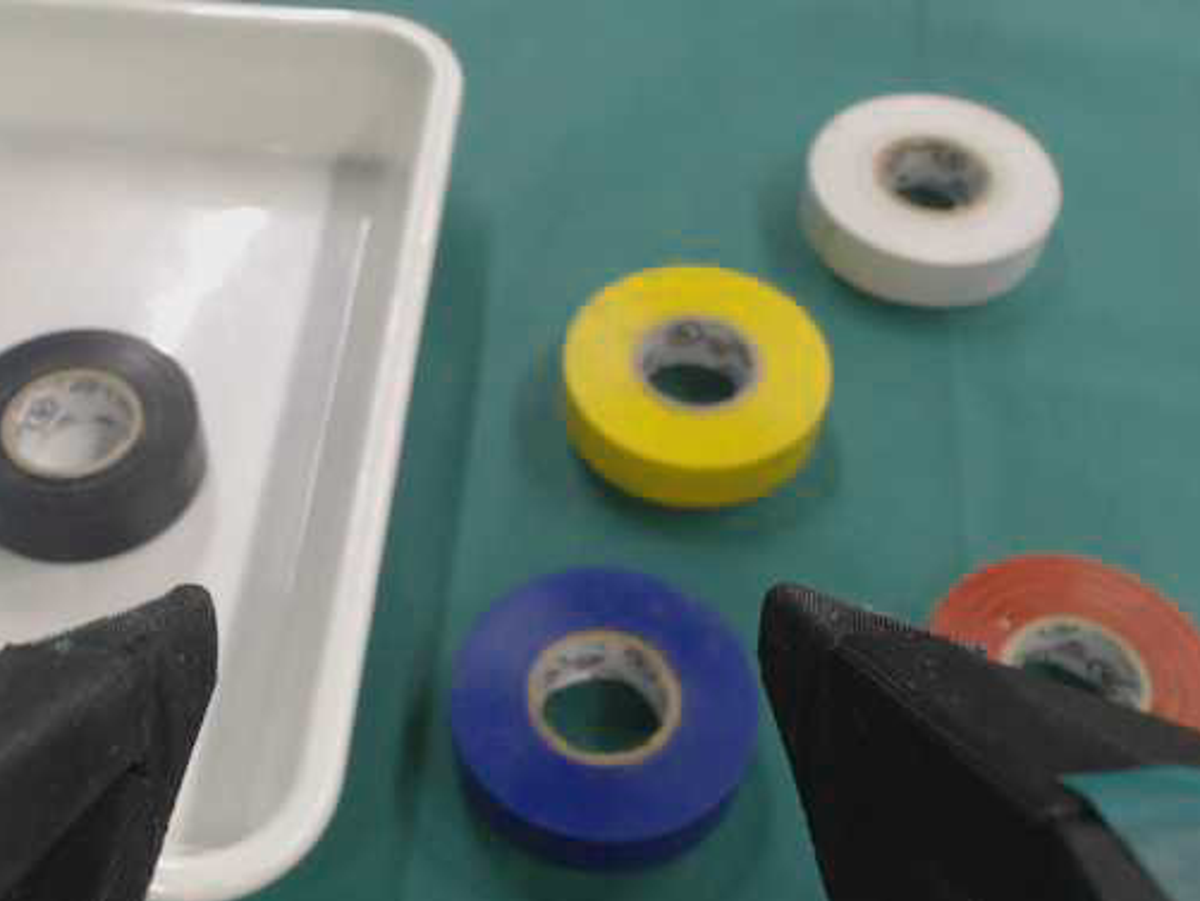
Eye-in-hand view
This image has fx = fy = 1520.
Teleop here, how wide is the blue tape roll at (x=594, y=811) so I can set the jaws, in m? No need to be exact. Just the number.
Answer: 0.07
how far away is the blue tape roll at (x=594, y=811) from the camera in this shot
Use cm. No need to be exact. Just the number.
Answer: 35
